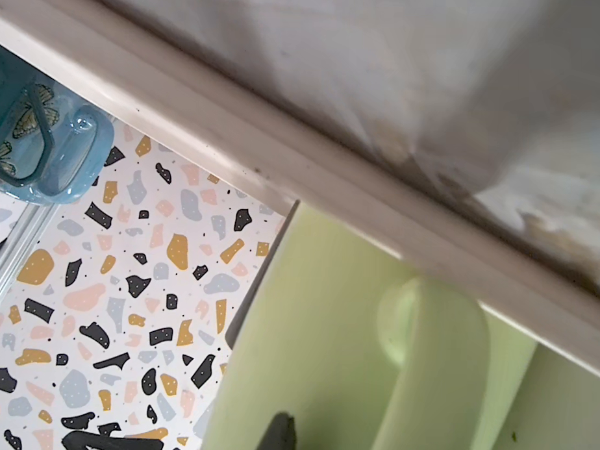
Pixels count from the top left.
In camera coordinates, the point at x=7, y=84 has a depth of 36.2 cm.
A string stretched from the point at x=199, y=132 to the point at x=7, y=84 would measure 34.9 cm.
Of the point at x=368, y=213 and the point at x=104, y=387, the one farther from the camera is the point at x=104, y=387.
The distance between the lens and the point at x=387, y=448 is 6.6 cm.
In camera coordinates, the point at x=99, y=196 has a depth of 87.6 cm.
